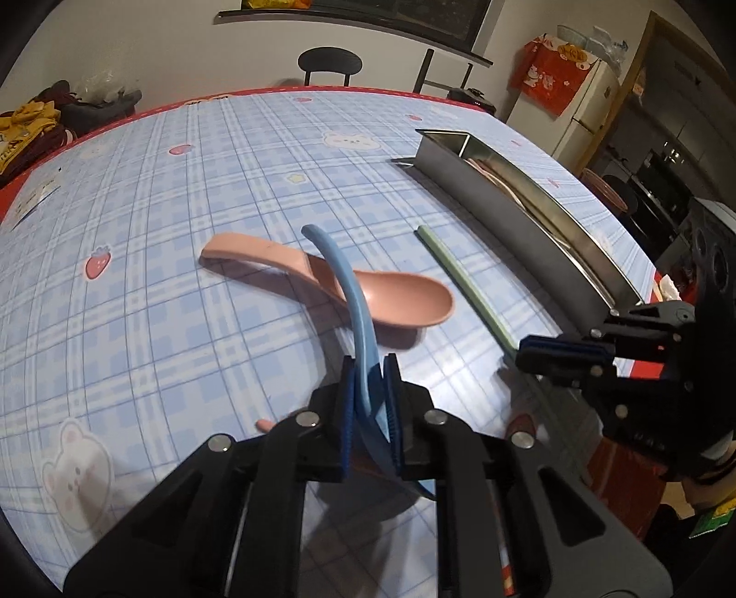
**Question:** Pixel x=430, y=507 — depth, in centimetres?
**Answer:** 10.1 centimetres

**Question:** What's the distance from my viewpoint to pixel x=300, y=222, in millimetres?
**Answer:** 188 millimetres

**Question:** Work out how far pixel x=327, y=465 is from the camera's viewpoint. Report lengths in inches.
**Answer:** 2.6 inches

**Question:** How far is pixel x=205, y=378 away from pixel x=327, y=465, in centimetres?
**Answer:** 8.1 centimetres

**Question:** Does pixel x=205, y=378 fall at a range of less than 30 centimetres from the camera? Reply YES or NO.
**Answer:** YES

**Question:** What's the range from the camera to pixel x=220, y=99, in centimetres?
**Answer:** 32.5 centimetres

